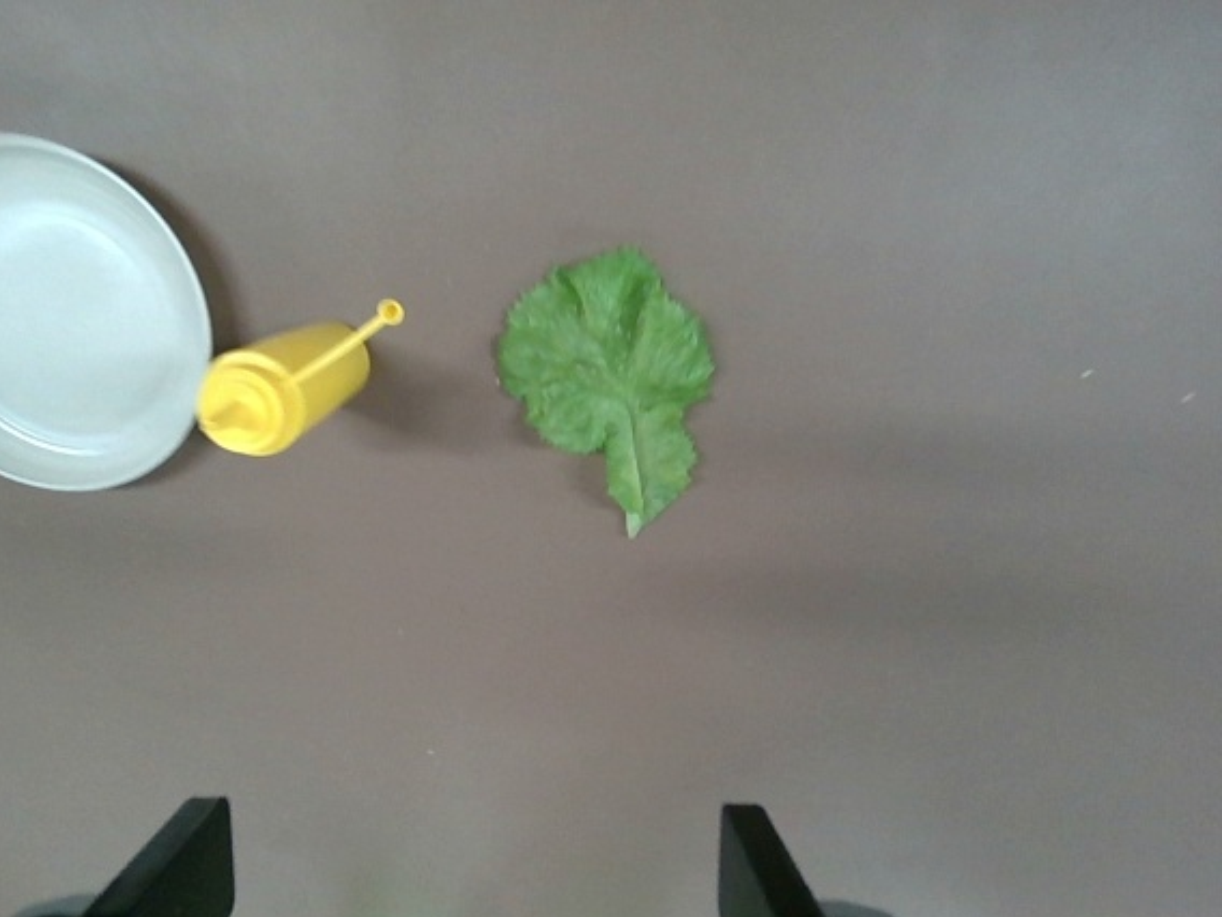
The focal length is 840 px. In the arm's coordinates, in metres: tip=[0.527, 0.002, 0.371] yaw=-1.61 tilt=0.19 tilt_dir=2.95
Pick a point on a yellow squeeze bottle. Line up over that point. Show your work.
Yellow squeeze bottle: pixel (267, 388)
Spot straight below the gripper: (532, 438)
Offset right in the picture ≈ -0.109 m
Offset up in the picture ≈ 0.054 m
Picture right, in the arm's axes = (cos(yaw), sin(yaw)) = (cos(-1.61), sin(-1.61)) = (-0.039, -0.999)
Picture up, in the arm's axes = (-sin(yaw), cos(yaw)) = (0.999, -0.039)
Move = offset right × picture right + offset up × picture up = -0.109 × (-0.039, -0.999) + 0.054 × (0.999, -0.039) = (0.058, 0.107) m
Target = tip + move = (0.527, 0.002) + (0.058, 0.107) = (0.585, 0.109) m
Distance to move = √(0.058² + 0.107²) = 0.122 m
Already lined up (within 0.02 m)? 0.122 ≥ 0.02, so no
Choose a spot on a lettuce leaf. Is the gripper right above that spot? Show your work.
Lettuce leaf: pixel (603, 356)
Spot straight below the gripper: (532, 438)
Offset right in the picture ≈ 0.042 m
Offset up in the picture ≈ 0.052 m
Picture right, in the arm's axes = (cos(yaw), sin(yaw)) = (cos(-1.61), sin(-1.61)) = (-0.039, -0.999)
Picture up, in the arm's axes = (-sin(yaw), cos(yaw)) = (0.999, -0.039)
Move = offset right × picture right + offset up × picture up = 0.042 × (-0.039, -0.999) + 0.052 × (0.999, -0.039) = (0.050, -0.044) m
Target = tip + move = (0.527, 0.002) + (0.050, -0.044) = (0.577, -0.042) m
Distance to move = √(0.050² + (-0.044)²) = 0.067 m
Lined up (within 0.02 m)? 0.067 ≥ 0.02, so no
